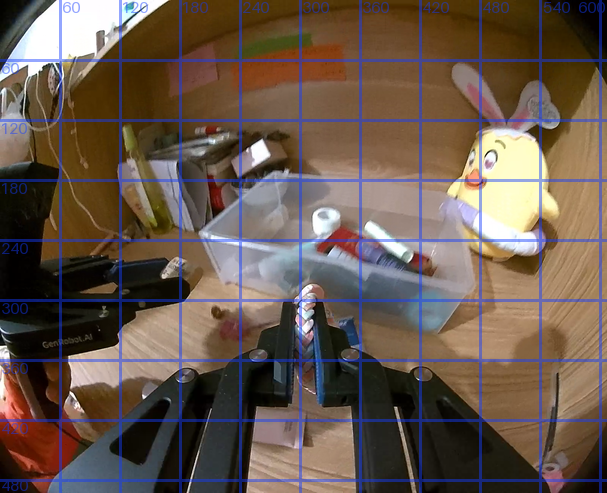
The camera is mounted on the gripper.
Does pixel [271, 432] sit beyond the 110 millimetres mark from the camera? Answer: yes
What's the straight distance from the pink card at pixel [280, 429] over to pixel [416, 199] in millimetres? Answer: around 291 millimetres
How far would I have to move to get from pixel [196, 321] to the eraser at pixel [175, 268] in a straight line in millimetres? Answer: around 93 millimetres
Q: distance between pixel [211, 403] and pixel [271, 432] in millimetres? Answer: around 118 millimetres
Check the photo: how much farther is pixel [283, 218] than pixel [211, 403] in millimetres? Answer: around 303 millimetres
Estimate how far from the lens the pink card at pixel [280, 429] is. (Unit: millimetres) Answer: around 141 millimetres
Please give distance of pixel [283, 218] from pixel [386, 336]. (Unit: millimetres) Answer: around 236 millimetres
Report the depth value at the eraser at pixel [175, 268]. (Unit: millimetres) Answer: around 171 millimetres
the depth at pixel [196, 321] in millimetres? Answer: around 236 millimetres
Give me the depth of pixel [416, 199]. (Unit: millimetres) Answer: around 270 millimetres
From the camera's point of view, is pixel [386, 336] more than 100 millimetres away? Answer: yes
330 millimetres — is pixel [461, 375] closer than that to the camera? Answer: yes
